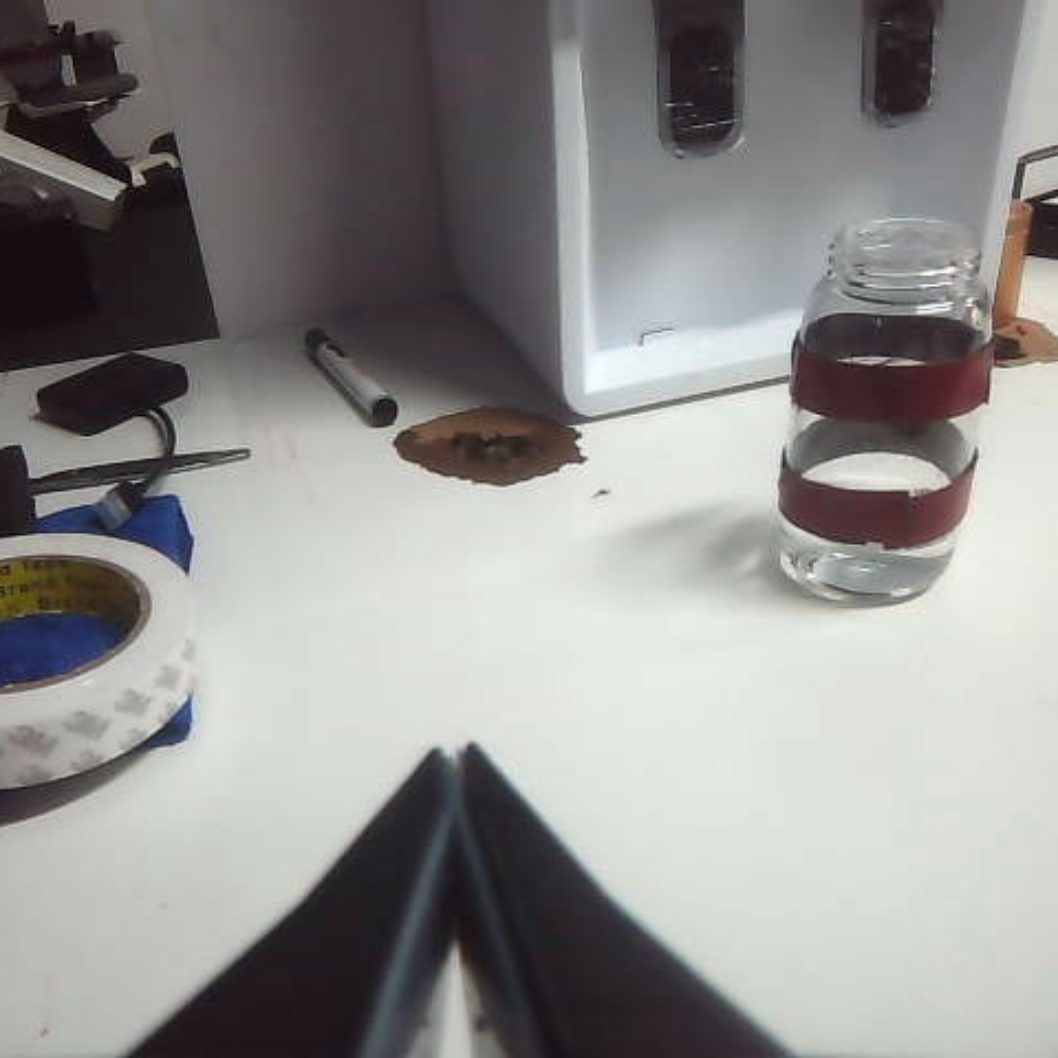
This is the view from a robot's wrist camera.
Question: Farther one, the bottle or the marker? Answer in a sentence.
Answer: Between the bottle and the marker, the more distant from the lens is the marker.

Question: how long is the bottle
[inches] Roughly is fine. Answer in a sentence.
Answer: The estimate for the length of the bottle is 5 in.

